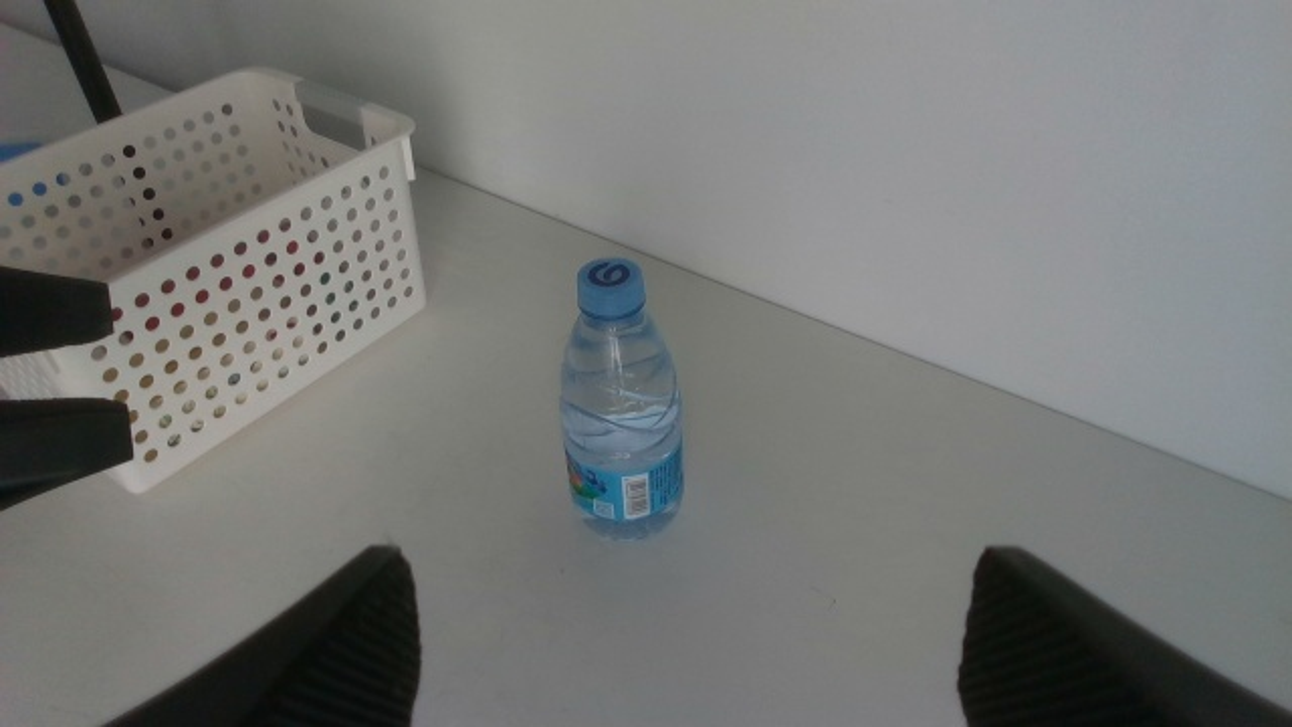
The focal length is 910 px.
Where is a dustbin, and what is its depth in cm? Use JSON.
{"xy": [221, 263], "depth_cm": 52.0}
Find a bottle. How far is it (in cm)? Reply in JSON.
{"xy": [622, 396], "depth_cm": 44.3}
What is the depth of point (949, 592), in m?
0.48
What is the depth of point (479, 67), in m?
0.72
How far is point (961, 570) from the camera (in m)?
0.49
